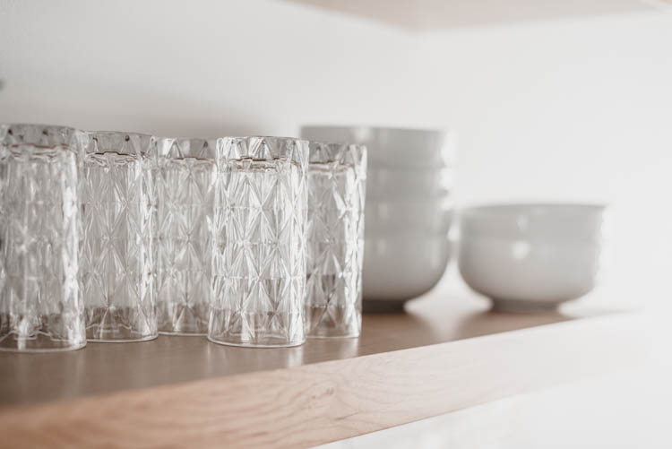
Query: To pick up the white ceramic bowl seen at (531, 253), how wide is it across? Use a full sentence.
Result: Side to side, the width of the white ceramic bowl seen at (531, 253) is about 5.0 in.
Query: Length of the textured glass tumbler seen at (260, 243)? Use a full sentence.
Result: The real-world length of the textured glass tumbler seen at (260, 243) comes to approximately 5.9 in.
Query: Which one is physically bigger: the stacked white bowl seen at (401, 209), or the bowl foot seen at (523, 306)? Use a full sentence.
Result: For the stacked white bowl seen at (401, 209) versus the bowl foot seen at (523, 306), the larger object is the stacked white bowl.
Query: Depth estimate for the stacked white bowl seen at (401, 209), please. Use a full sentence.
Result: From where the picture was taken, the stacked white bowl seen at (401, 209) is about 42.1 in away.
Query: What size is the glass base seen at (257, 344) along its longest edge? Use a full sentence.
Result: The longest measurement of the glass base seen at (257, 344) is around 2.6 in.
